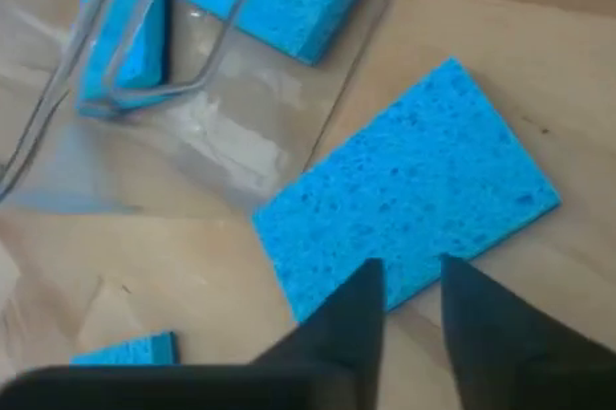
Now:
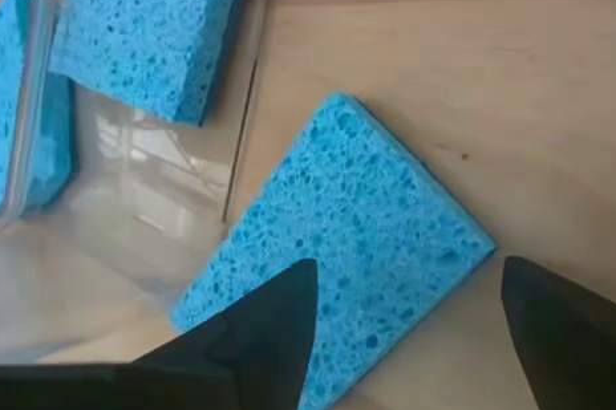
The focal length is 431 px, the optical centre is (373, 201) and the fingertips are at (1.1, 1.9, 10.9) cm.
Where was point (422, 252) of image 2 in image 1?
[503, 192]
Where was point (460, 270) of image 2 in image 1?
[533, 210]
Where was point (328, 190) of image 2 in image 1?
[431, 133]
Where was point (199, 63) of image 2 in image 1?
[330, 11]
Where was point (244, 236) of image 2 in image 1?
[343, 159]
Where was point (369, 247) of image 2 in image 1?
[458, 183]
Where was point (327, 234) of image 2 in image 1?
[422, 167]
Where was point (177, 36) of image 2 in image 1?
out of view
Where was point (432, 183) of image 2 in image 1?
[521, 142]
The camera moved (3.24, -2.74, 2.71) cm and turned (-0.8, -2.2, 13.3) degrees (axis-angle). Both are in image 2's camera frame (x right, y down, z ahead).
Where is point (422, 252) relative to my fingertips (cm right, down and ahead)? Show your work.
Match in image 1: (503, 192)
Lens distortion: small
Without the rotation = (503, 192) rotated by (0.8, 2.2, -13.3) degrees = (515, 154)
Parallax in y = 154 - 252 = -98 px
Pixels from centre = 154 - 201 = -47 px
Depth = (focal length * move down - pixels from centre * move ahead) / parallax = (431 * (-2.74) - (-47) * 2.71) / (-98) = (-1180.94 - (-127.37)) / (-98) = -1053.57 / (-98) = 10.8 cm
Right of the camera = (x - centre x) * depth / focal length = (422 - 373) * 10.8 / 431 = 1.2 cm
Down from the camera = (y - centre y) * depth / focal length = (252 - 201) * 10.8 / 431 = 1.3 cm
Offset = (right, down, depth) - fingertips = (1.2, 1.3, 10.8) - (1.1, 1.9, 10.9) = (0.1, -0.6, -0.1) cm
Would closing now pinch that exact spot? yes
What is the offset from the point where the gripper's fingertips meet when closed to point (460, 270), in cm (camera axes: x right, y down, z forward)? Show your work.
Match in image 1: (533, 210)
Lens distortion: small
Without the rotation = (533, 210) rotated by (0.8, 2.2, -13.3) degrees = (549, 165)
Parallax in y = 165 - 270 = -105 px
Pixels from centre = 165 - 201 = -36 px
Depth = (focal length * move down - pixels from centre * move ahead) / parallax = (431 * (-2.74) - (-36) * 2.71) / (-105) = (-1180.94 - (-97.56)) / (-105) = -1083.38 / (-105) = 10.3 cm
Right of the camera = (x - centre x) * depth / focal length = (460 - 373) * 10.3 / 431 = 2.1 cm
Down from the camera = (y - centre y) * depth / focal length = (270 - 201) * 10.3 / 431 = 1.6 cm
Offset = (right, down, depth) - fingertips = (2.1, 1.6, 10.3) - (1.1, 1.9, 10.9) = (1.0, -0.3, -0.6) cm
Would closing now pinch that exact spot? yes
